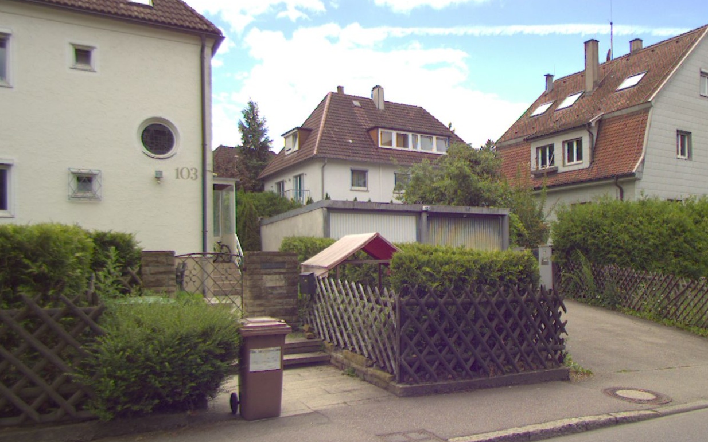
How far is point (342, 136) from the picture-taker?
34673 millimetres

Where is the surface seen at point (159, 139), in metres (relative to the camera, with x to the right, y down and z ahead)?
(-4.93, -2.00, 15.23)

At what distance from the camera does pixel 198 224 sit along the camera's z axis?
15281 millimetres

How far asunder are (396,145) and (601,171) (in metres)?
15.0

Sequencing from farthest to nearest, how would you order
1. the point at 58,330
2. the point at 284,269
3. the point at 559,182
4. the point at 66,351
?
the point at 559,182 → the point at 284,269 → the point at 66,351 → the point at 58,330

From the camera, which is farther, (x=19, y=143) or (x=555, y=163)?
(x=555, y=163)

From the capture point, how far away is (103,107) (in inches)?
572

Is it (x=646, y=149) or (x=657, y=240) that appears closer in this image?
(x=657, y=240)

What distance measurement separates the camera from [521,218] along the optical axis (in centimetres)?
1930

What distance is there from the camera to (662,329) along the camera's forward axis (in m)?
10.8

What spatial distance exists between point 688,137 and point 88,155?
2396cm

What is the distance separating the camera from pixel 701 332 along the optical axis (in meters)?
10.5

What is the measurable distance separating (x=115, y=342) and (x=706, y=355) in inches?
346

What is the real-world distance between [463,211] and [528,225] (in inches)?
130

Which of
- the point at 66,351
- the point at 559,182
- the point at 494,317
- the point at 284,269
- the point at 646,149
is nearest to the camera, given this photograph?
the point at 66,351

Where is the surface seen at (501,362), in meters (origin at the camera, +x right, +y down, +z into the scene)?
(1.89, 1.73, 7.01)

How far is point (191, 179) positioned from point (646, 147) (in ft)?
60.6

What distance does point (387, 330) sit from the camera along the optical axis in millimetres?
6492

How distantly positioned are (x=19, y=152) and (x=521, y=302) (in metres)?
12.0

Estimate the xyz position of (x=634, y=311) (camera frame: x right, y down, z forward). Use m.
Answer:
(6.53, 2.00, 12.51)

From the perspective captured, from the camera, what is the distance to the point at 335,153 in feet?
108

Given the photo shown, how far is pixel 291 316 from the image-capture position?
362 inches

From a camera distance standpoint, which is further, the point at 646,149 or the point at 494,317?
the point at 646,149
